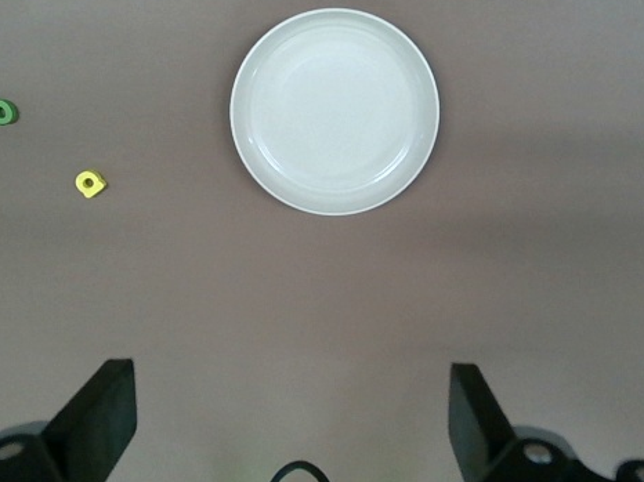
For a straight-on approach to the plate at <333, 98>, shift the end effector 1.6 cm to the right and 9.7 cm up.
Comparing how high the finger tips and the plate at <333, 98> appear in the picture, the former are lower.
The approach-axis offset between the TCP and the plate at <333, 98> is 37.2 cm.
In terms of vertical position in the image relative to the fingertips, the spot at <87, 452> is further down.
